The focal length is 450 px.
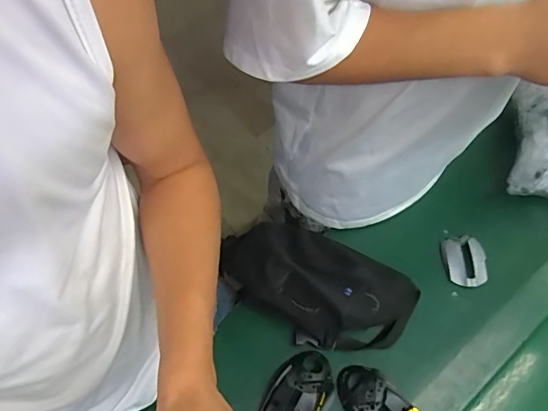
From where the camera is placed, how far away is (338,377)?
61.3cm

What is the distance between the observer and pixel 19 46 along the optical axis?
21.0 cm

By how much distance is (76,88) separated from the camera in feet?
0.78

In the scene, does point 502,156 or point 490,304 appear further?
point 502,156

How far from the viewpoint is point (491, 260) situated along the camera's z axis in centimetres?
69.7

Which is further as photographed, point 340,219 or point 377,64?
point 340,219

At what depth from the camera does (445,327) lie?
2.159ft

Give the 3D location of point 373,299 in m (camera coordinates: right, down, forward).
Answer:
(0.144, 0.136, 0.660)

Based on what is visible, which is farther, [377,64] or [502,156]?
[502,156]

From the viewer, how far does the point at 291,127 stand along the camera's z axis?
657 mm

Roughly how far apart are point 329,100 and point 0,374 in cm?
44.6

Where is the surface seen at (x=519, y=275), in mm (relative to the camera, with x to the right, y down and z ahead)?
(360, 103, 683)

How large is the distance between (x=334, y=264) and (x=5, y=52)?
0.52 m

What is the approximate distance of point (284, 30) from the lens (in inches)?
14.32

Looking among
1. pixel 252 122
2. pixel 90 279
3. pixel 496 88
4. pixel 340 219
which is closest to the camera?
pixel 90 279

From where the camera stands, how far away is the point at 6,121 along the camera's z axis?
216 millimetres

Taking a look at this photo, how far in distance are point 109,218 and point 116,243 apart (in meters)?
0.03

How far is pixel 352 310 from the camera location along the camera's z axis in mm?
599

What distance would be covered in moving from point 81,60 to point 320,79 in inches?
10.06

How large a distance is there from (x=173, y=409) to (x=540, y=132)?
2.259 feet

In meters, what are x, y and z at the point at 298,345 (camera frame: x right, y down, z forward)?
(0.033, 0.196, 0.630)

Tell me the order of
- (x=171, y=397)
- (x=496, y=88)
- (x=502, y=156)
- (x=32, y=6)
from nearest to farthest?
(x=32, y=6), (x=171, y=397), (x=496, y=88), (x=502, y=156)

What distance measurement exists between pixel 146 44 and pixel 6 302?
0.636ft
